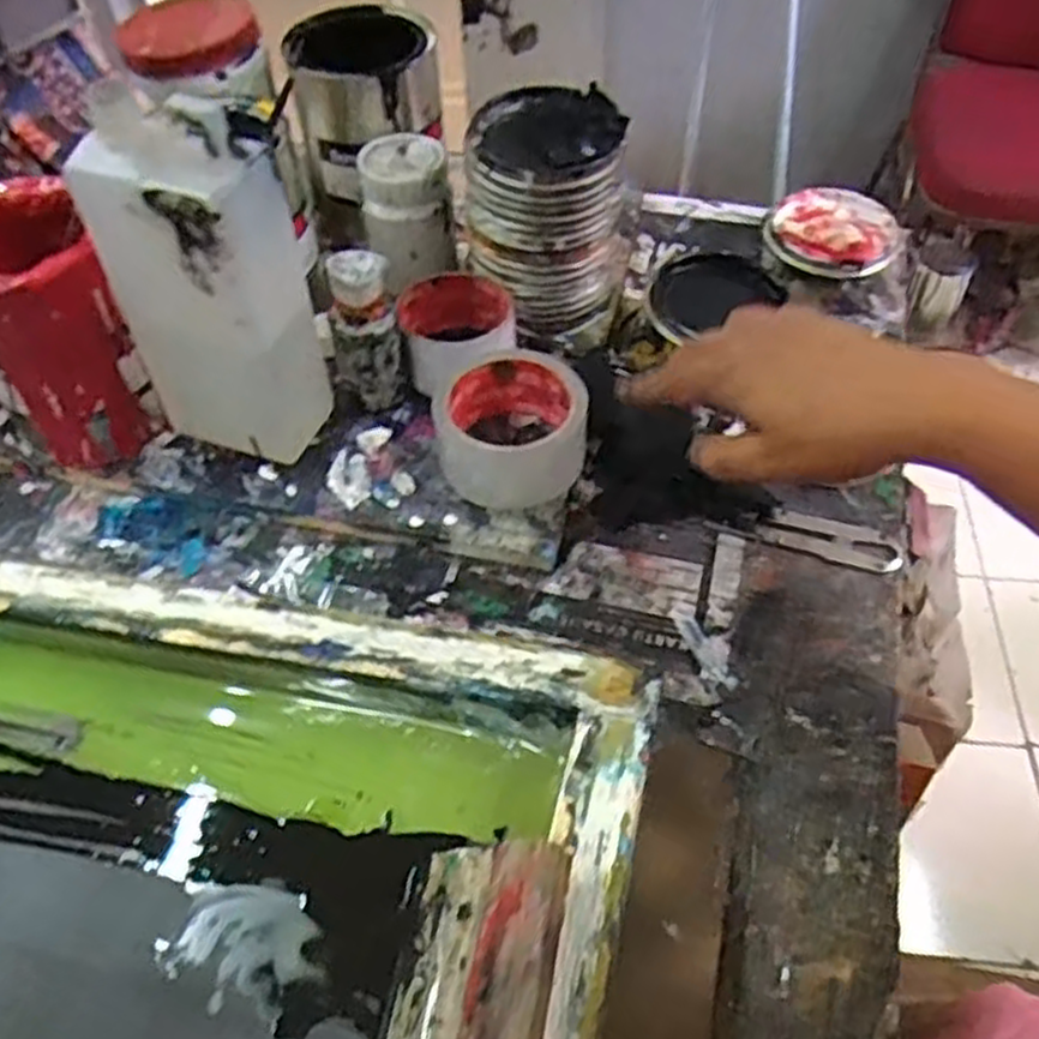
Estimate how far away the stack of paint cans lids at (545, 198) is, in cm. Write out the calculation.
Endpoints: (565, 85), (561, 344)
True size ≈ 17.8 cm
Apparent size = √((565 − 561)² + (344 − 85)²) = 259 px
Focal length ≈ 910 px
Depth = focal length × true size / apparent size = 910 × 17.8 / 259 = 62.5 cm
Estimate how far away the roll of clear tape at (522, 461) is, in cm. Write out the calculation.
Endpoints: (511, 350), (511, 511)
True size ≈ 10.2 cm
Apparent size = 511 − 350 = 161 px
Depth = focal length × true size / apparent size = 910 × 10.2 / 161 = 57.7 cm
